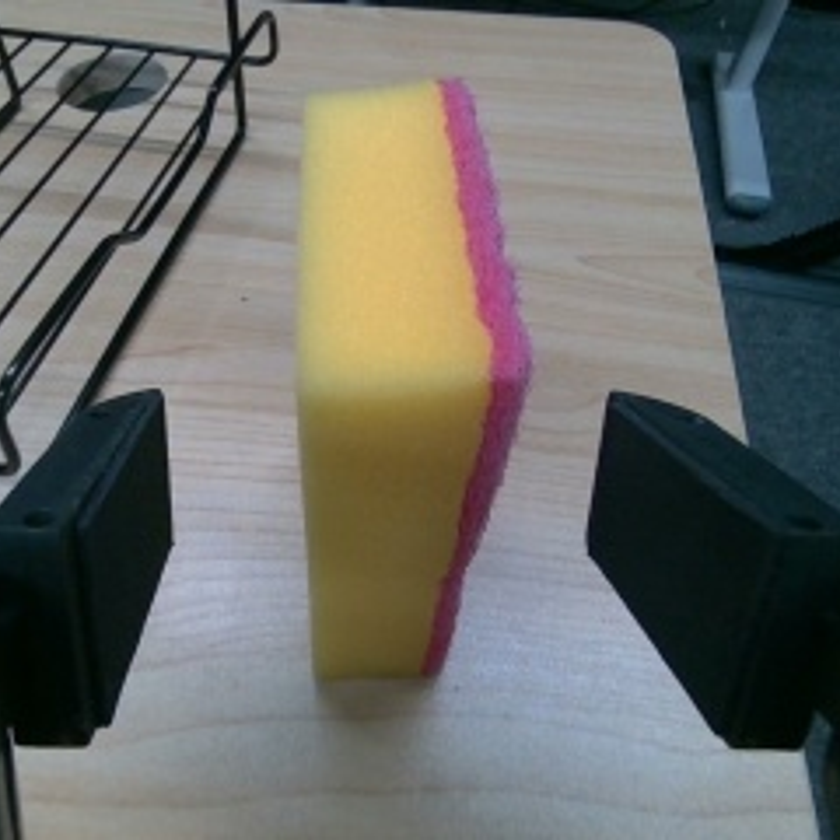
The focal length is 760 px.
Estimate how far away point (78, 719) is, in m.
0.072
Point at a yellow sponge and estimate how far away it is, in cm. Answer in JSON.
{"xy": [393, 376], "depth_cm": 9.4}
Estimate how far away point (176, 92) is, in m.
0.338
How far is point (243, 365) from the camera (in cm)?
23.8
